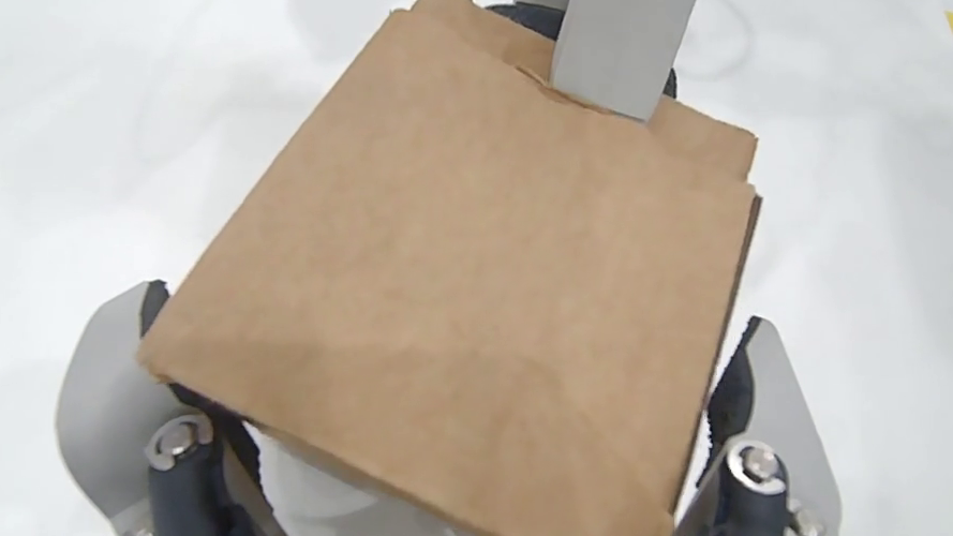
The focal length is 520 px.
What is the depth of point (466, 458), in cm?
7.9
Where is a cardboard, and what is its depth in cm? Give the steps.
Pixel: (471, 295)
Edge pixels: (266, 171), (708, 383)
Apparent size = √((708 − 266)² + (383 − 171)²) = 490 px
Physical size ≈ 8.6 cm
Depth = focal length × physical size ÷ apparent size = 520 × 8.6 ÷ 490 = 9.1 cm
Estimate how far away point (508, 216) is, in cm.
9.5
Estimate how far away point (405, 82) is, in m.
0.103
